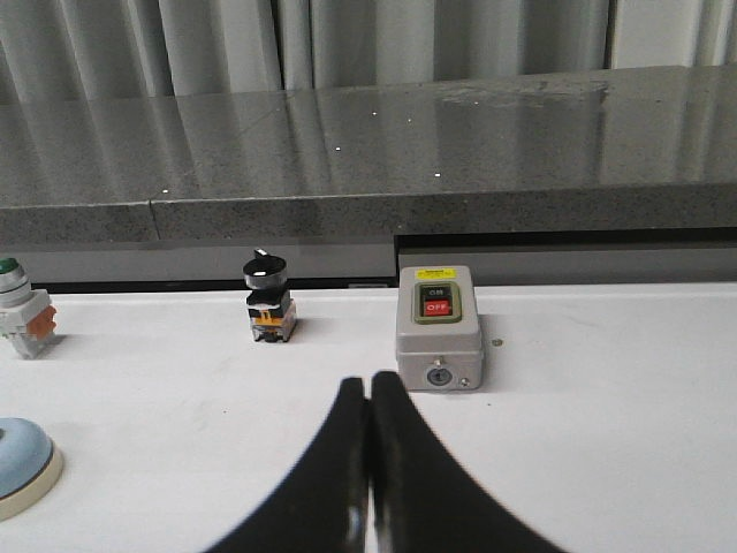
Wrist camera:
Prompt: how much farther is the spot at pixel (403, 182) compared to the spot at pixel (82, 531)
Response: around 20.5 centimeters

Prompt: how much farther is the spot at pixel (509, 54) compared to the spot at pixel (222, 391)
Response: around 62.7 centimeters

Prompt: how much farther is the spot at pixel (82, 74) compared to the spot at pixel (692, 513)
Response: around 82.4 centimeters

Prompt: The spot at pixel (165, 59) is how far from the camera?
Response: around 110.6 centimeters

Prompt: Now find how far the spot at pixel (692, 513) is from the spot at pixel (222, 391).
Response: around 30.2 centimeters

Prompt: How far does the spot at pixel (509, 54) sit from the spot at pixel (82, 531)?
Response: around 99.5 centimeters

